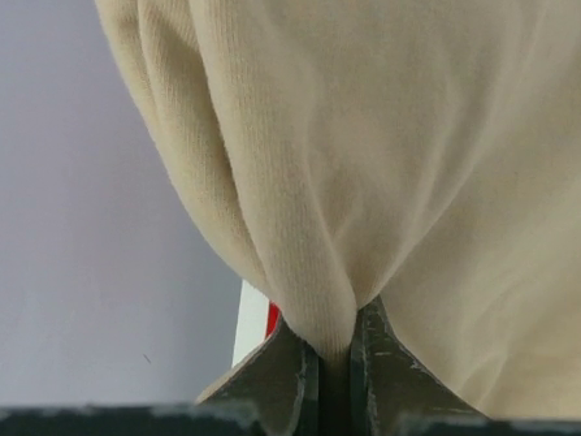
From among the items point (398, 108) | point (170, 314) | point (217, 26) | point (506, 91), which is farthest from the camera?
point (170, 314)

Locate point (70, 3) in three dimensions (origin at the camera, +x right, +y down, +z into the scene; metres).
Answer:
(-0.138, -0.136, 0.373)

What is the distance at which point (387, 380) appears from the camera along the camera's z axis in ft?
0.274

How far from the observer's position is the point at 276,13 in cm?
10.9

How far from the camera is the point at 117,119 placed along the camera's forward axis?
0.406 metres

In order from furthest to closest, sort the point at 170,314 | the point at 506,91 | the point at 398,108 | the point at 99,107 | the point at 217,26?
the point at 170,314, the point at 99,107, the point at 506,91, the point at 398,108, the point at 217,26

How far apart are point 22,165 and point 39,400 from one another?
156mm

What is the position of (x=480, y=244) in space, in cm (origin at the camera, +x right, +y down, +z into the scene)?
(5.8, 0.8, 16.8)

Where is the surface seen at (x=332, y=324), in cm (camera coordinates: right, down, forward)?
(0.8, 2.1, 10.8)

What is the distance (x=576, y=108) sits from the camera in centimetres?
17.2

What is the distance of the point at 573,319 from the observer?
0.211 metres

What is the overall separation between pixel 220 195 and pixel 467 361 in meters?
0.118

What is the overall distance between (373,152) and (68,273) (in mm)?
321

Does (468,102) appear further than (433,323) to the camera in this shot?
No

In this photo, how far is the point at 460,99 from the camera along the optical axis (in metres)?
0.143

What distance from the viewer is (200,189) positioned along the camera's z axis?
10.6 cm

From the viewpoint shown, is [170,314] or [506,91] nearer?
[506,91]

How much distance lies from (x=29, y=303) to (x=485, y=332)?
0.304m

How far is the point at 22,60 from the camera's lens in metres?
0.358

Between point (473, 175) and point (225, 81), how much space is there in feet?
0.296

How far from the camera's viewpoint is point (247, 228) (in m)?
0.106

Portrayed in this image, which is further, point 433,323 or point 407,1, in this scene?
point 433,323

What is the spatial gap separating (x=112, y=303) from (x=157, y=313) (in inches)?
1.56
